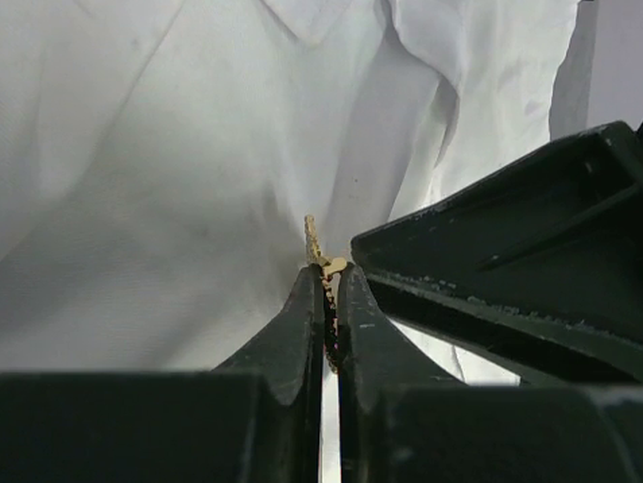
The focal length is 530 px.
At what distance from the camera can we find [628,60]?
684mm

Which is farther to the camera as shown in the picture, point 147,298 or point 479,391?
point 147,298

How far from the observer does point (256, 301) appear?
0.536 ft

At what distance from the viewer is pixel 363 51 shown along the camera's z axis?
18.7 cm

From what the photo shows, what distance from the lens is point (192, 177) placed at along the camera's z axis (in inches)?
5.23

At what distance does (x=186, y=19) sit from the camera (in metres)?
0.122

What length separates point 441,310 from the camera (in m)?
0.157

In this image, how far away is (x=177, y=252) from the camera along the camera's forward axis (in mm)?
133

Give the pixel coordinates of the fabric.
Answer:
(103, 157)

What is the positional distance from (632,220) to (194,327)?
0.123 metres

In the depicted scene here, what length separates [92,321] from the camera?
0.383 ft

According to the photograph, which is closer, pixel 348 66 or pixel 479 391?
pixel 479 391

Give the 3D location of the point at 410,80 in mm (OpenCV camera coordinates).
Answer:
(38, -68, 220)

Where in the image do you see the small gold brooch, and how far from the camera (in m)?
(314, 243), 0.152 m

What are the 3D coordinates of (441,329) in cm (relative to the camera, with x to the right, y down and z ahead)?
(3.6, 2.7, 16.0)

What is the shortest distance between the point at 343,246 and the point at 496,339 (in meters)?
0.068

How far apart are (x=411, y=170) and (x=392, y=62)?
0.051 metres

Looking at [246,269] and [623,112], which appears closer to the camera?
[246,269]

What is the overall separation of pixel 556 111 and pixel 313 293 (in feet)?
1.607
